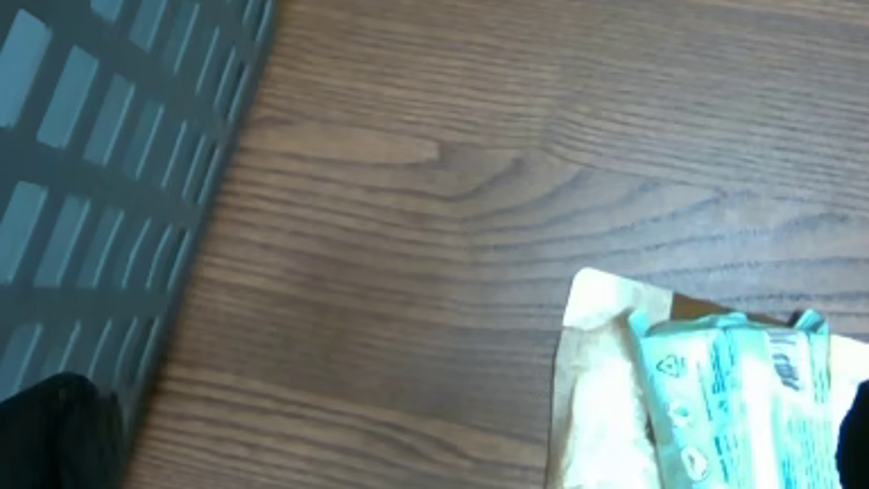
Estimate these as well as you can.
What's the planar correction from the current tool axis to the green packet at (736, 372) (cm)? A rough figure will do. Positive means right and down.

11, 13

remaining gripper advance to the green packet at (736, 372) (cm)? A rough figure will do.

15

